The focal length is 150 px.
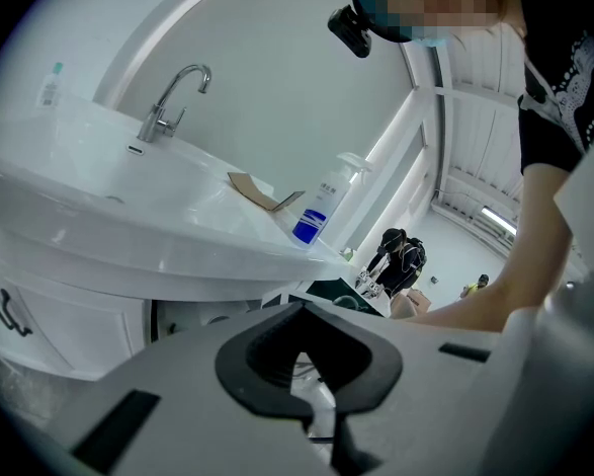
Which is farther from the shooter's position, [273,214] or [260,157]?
[260,157]

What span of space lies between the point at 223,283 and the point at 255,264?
8.8 centimetres

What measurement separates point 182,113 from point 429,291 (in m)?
4.879

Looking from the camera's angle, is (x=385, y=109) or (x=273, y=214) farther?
(x=385, y=109)

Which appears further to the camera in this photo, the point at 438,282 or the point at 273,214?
the point at 438,282

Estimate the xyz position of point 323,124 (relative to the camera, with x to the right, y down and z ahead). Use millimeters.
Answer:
(163, -724, 821)

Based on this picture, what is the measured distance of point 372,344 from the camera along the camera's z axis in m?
0.053

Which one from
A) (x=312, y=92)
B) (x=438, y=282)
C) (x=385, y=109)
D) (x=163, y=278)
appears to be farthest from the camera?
(x=438, y=282)

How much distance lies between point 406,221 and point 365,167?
305.3 centimetres

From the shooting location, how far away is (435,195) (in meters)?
3.016

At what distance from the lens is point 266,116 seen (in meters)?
0.638

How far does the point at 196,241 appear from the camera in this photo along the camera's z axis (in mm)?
126

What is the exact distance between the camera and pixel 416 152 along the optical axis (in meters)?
1.720

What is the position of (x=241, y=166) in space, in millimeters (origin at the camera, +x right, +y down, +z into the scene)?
(-294, -372, 732)

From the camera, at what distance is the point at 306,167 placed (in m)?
0.960

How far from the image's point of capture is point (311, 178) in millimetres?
1041

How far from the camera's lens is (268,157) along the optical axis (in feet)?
2.569

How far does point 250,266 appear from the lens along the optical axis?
181 mm

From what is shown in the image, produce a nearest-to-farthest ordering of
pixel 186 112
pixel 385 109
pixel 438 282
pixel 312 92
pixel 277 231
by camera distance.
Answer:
pixel 277 231 → pixel 186 112 → pixel 312 92 → pixel 385 109 → pixel 438 282

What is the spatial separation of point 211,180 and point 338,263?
447 millimetres

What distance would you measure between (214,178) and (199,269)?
42.3 cm

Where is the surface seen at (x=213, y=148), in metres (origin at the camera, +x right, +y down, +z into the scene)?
(-0.397, -0.415, 0.602)

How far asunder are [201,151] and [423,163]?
2.841 meters
